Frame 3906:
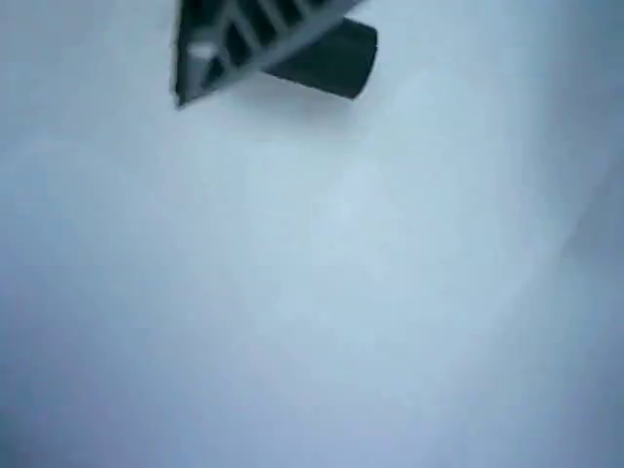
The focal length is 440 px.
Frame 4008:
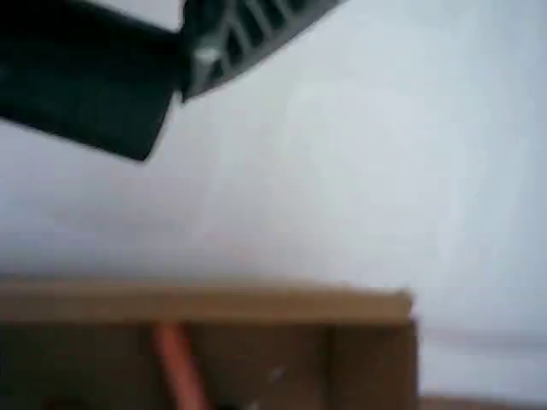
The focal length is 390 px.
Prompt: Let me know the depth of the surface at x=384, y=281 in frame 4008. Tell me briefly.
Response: The surface at x=384, y=281 in frame 4008 sits 20.8 centimeters from the camera.

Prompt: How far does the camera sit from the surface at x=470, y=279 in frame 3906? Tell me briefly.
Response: Looking through the camera, the surface at x=470, y=279 in frame 3906 is about 22.8 centimeters away.

